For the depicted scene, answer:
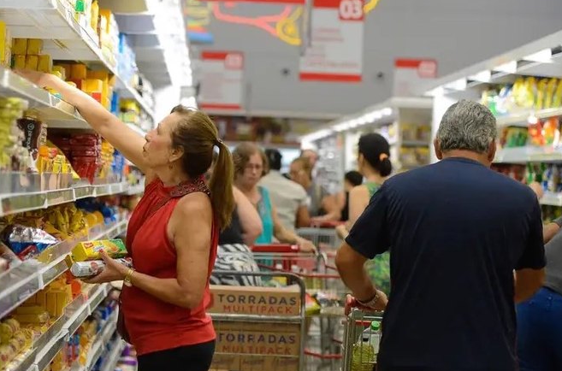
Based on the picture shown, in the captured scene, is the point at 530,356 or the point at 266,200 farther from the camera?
the point at 266,200

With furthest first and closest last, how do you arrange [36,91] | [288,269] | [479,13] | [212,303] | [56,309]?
[479,13], [288,269], [212,303], [56,309], [36,91]

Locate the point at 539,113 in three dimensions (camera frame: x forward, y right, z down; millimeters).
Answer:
(6497, 1813, -507)

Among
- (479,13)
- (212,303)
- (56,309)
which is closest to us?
(56,309)

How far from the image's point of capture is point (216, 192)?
3.13m

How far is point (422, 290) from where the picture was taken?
8.80 ft

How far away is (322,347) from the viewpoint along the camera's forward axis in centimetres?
634

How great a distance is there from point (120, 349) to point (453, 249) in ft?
11.8

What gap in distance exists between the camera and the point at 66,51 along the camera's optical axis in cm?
380

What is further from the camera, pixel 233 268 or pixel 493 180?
pixel 233 268

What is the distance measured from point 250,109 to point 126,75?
13126 mm

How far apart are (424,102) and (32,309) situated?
27.8 ft

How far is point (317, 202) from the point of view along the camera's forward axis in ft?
42.9

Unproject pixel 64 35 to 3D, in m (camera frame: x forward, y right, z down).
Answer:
(3.31, -0.76, -0.53)

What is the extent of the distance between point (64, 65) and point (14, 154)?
5.88ft

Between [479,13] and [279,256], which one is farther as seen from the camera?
[479,13]

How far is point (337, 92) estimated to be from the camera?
1847cm

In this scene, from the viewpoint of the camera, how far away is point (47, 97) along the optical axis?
9.09ft

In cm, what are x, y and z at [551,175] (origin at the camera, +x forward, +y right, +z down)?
(659, 192, -7)

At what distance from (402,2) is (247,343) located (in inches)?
584

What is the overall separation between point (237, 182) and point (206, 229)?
332 cm

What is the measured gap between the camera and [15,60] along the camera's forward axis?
11.0 feet

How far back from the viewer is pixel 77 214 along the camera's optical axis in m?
4.00
